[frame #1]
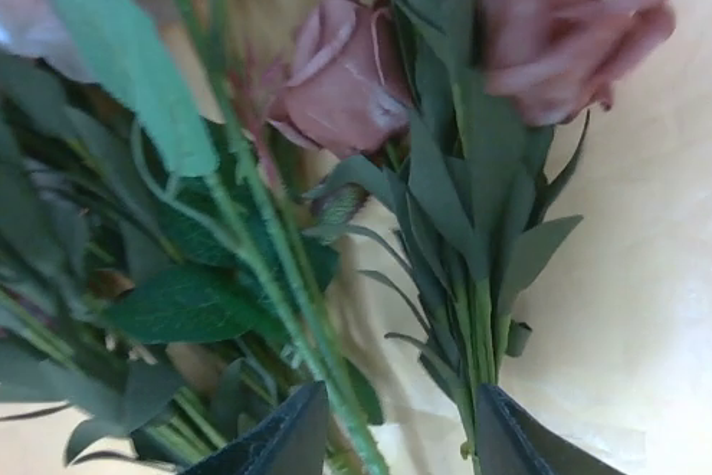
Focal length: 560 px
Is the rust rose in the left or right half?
right

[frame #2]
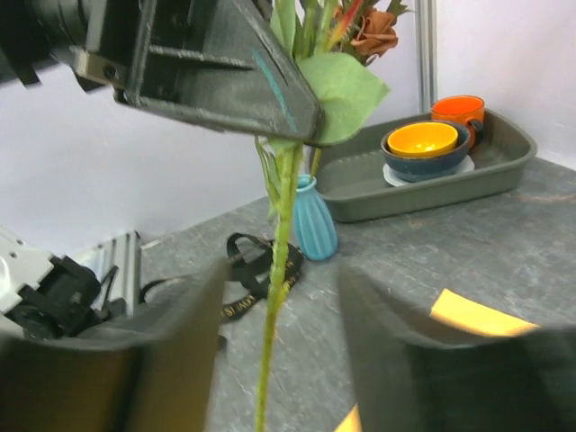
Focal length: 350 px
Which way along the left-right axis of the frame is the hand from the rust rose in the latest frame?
left

